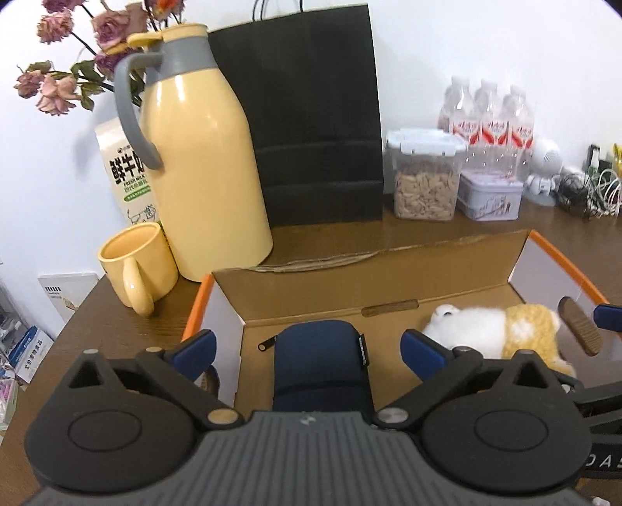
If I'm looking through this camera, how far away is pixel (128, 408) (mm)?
54 millimetres
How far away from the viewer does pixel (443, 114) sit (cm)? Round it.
43 centimetres
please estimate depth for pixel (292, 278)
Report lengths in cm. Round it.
25 centimetres
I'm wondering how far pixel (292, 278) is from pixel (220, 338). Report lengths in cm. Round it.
8 centimetres
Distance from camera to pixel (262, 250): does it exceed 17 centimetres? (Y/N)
Y
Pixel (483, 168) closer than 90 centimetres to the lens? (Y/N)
Y
